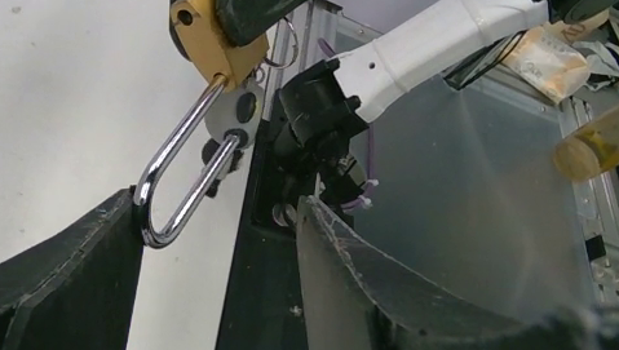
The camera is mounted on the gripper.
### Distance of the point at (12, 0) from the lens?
611mm.

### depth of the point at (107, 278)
107mm.

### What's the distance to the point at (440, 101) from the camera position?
875mm.

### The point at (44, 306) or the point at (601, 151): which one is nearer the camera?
The point at (44, 306).

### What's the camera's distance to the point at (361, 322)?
72mm.

